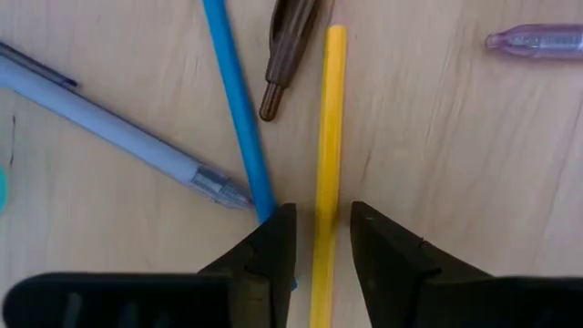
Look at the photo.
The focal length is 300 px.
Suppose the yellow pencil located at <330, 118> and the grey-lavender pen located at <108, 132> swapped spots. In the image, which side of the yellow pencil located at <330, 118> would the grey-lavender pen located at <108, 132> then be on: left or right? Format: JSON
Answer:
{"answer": "right"}
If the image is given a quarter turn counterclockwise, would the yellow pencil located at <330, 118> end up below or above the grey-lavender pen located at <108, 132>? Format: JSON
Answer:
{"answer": "above"}
